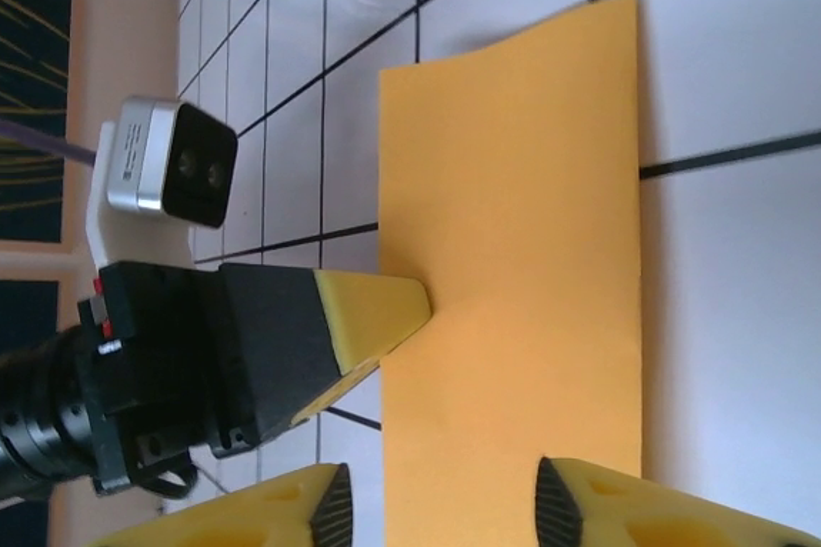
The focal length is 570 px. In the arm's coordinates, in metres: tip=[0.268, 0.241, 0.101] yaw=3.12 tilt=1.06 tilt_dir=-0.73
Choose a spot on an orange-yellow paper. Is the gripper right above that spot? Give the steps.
Orange-yellow paper: pixel (510, 139)
Where the gripper would land: (723, 439)
Offset right in the image ≈ -0.053 m
Offset up in the image ≈ 0.095 m
Image right, in the arm's axes = (cos(yaw), sin(yaw)) = (cos(3.12), sin(3.12)) = (-1.000, 0.022)
Image up, in the arm's axes = (-sin(yaw), cos(yaw)) = (-0.022, -1.000)
Move = offset right × image right + offset up × image up = -0.053 × (-1.000, 0.022) + 0.095 × (-0.022, -1.000) = (0.051, -0.096) m
Goal = tip + move = (0.268, 0.241) + (0.051, -0.096) = (0.319, 0.145) m
Length of the move = √(0.051² + (-0.096)²) = 0.109 m
Lined up (within 0.02 m)? 0.109 ≥ 0.02, so no
